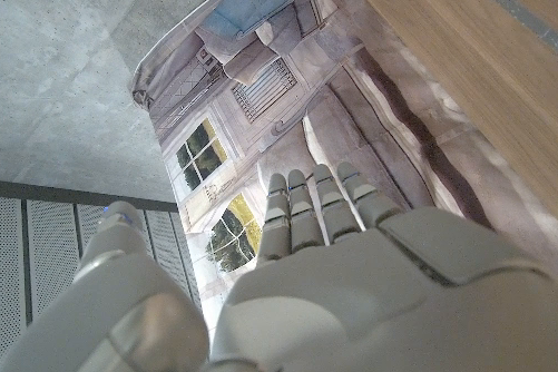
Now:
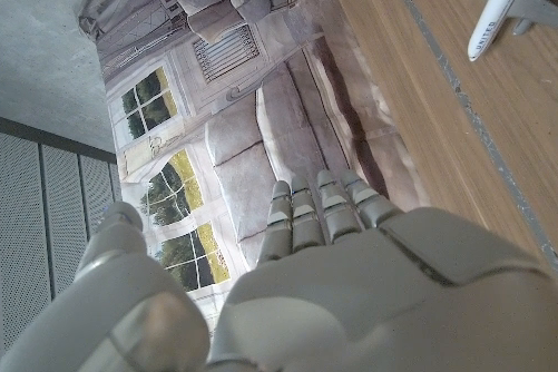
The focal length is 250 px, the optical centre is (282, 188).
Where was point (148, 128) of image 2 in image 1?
[203, 178]
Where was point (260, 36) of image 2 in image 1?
[295, 65]
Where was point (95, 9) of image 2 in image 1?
[144, 82]
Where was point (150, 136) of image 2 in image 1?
[206, 185]
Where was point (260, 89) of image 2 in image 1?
[305, 117]
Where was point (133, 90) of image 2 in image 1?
[184, 145]
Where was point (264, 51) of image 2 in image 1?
[302, 79]
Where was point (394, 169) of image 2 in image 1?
[482, 172]
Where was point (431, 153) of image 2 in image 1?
[537, 146]
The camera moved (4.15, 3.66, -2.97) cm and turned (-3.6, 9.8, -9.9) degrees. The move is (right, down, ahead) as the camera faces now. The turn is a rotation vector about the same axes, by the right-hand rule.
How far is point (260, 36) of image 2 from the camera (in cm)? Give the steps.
Match in image 1: (295, 65)
Lens distortion: small, but non-square pixels can throw off triangulation
Depth ≈ 74.4 cm
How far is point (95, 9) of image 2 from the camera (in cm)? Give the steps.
Match in image 1: (144, 82)
Lens distortion: small, but non-square pixels can throw off triangulation
Depth ≈ 90.3 cm
